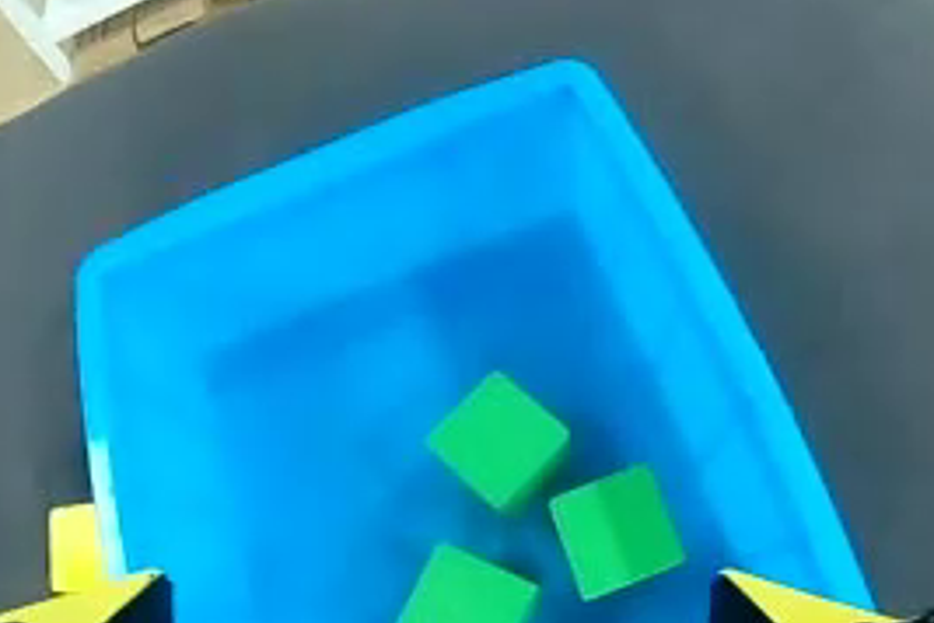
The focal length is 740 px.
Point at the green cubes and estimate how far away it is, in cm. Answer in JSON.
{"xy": [498, 446], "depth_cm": 20.3}
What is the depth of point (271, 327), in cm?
26.3
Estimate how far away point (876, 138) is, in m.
0.262
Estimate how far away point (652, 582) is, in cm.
21.0
